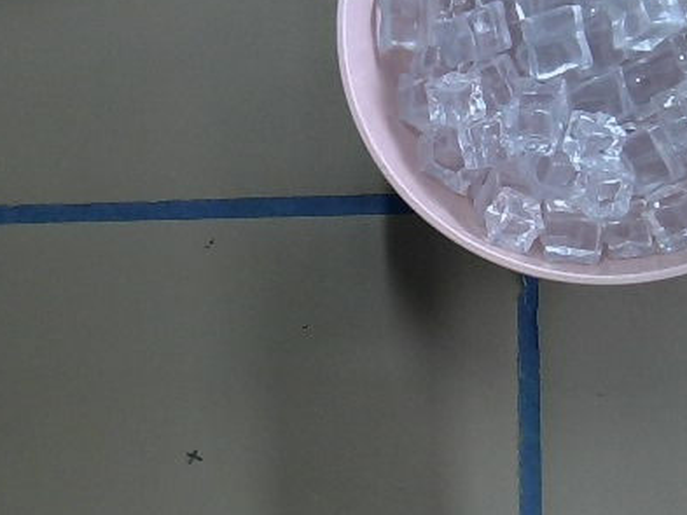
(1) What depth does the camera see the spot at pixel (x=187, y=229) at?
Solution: The camera is 42.6cm from the spot at pixel (x=187, y=229).
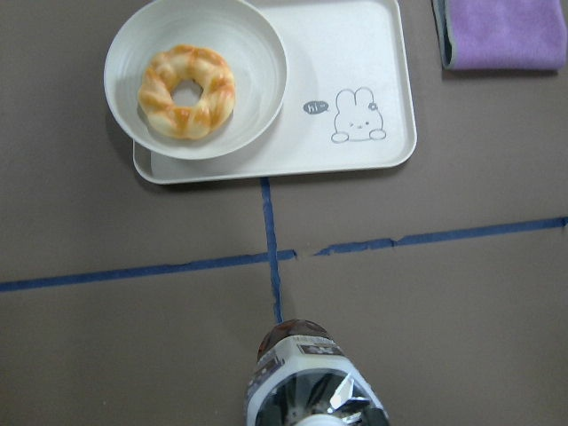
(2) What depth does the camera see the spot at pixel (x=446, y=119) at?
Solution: The camera is 45.7cm from the spot at pixel (x=446, y=119).
